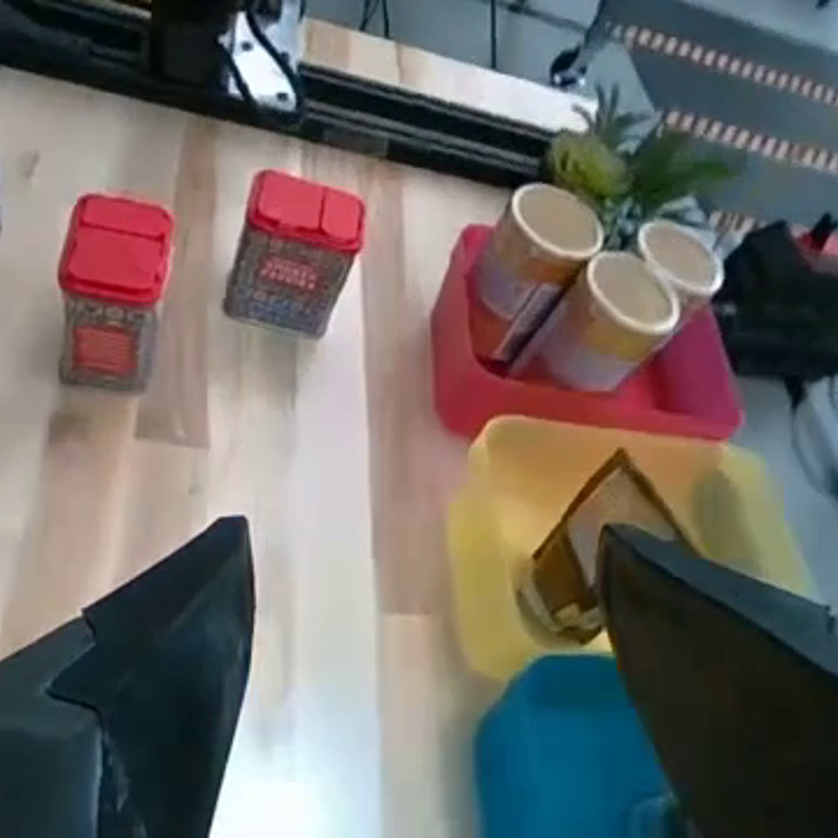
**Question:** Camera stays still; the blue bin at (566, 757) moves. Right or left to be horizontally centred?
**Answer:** left

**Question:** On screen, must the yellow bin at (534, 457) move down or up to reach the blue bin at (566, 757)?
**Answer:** down

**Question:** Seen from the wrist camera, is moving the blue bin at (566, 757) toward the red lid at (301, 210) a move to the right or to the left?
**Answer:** left

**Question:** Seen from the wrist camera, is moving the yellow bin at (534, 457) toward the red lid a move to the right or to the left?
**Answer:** left

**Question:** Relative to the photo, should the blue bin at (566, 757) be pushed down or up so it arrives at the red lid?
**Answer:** up

